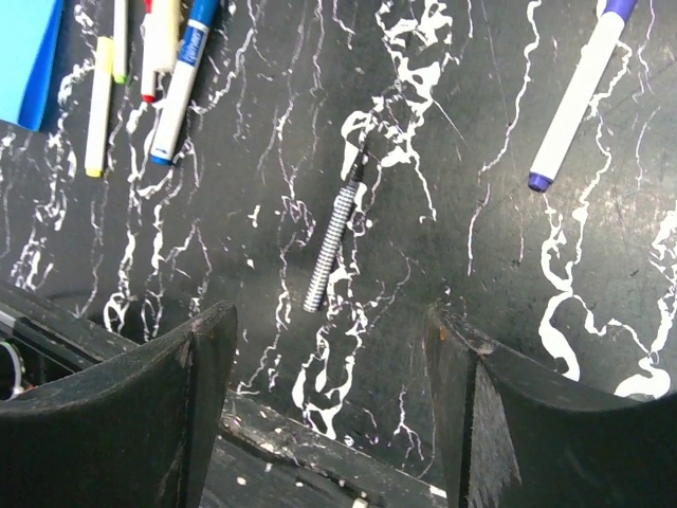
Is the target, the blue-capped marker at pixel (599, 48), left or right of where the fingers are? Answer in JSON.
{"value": "right"}

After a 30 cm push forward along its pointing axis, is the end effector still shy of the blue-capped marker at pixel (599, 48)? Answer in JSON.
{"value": false}

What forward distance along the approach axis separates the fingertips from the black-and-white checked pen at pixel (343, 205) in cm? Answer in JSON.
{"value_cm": 13.4}

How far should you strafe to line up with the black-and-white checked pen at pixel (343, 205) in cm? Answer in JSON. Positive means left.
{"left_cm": -0.4}

